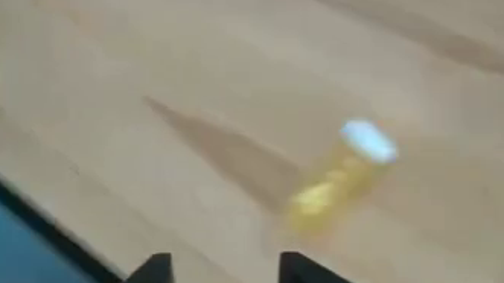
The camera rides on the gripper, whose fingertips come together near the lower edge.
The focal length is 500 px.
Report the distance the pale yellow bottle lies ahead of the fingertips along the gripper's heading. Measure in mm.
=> 150 mm
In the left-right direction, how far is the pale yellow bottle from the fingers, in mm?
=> 82 mm to the right
